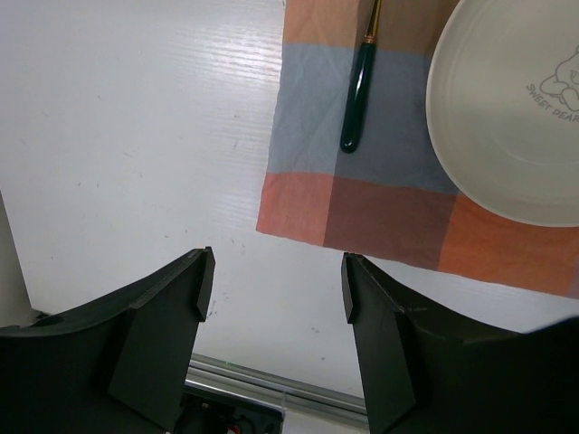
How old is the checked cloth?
The photo can't show how old the cloth is.
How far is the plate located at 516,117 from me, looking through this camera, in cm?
Approximately 26 cm.
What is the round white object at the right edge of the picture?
Plate
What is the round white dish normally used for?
It is normally used for holding or serving food.
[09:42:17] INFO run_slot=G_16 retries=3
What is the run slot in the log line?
The run slot is G_16.
